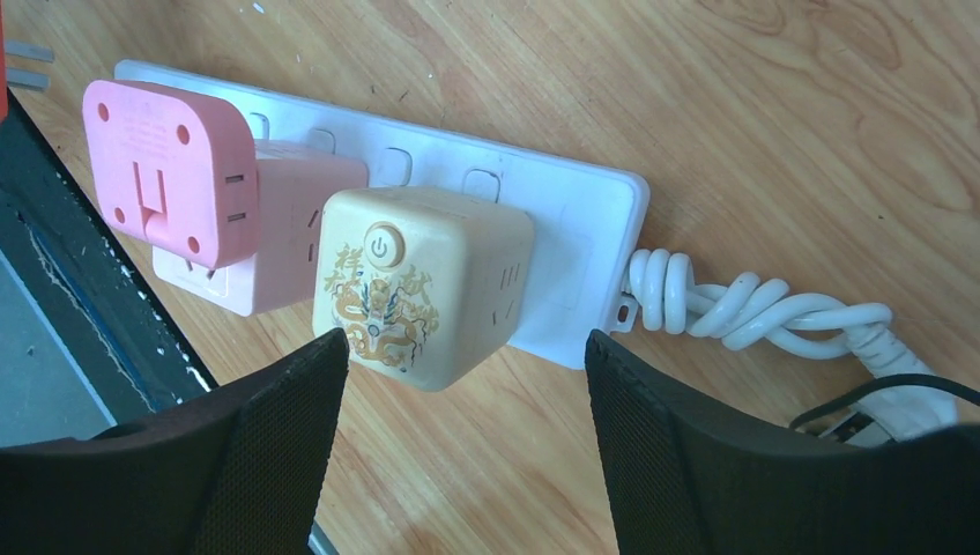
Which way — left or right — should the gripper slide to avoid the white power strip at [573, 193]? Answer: Left
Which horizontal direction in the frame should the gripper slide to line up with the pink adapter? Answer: Left
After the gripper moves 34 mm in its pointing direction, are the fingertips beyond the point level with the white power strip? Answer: Nope
